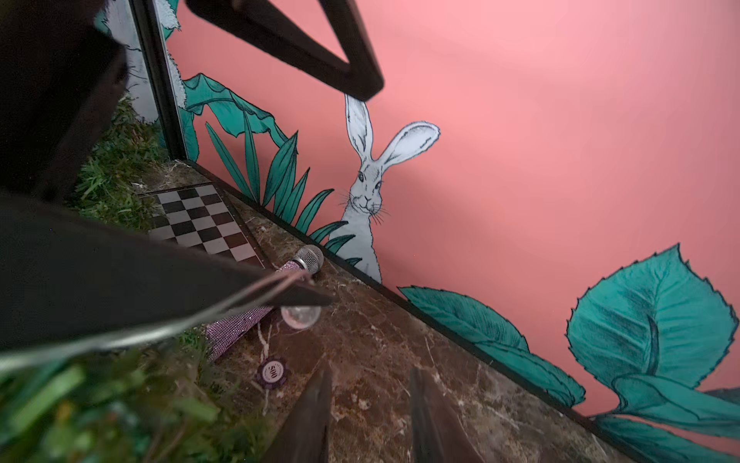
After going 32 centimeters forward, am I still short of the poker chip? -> no
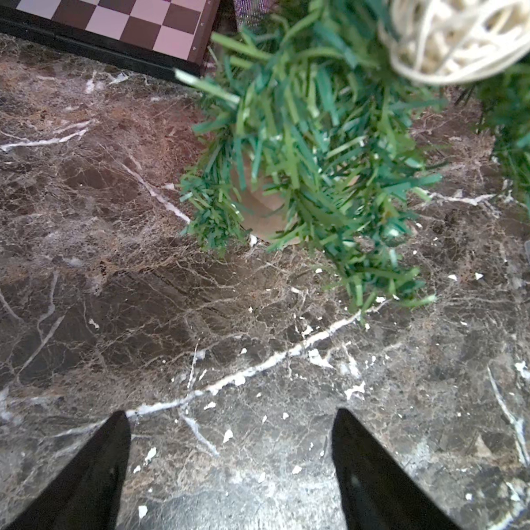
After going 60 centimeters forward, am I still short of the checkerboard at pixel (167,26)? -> no
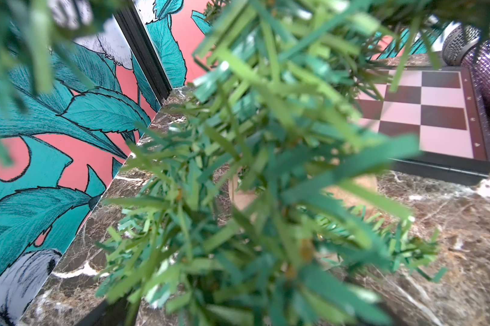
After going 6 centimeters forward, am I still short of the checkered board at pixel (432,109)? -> yes
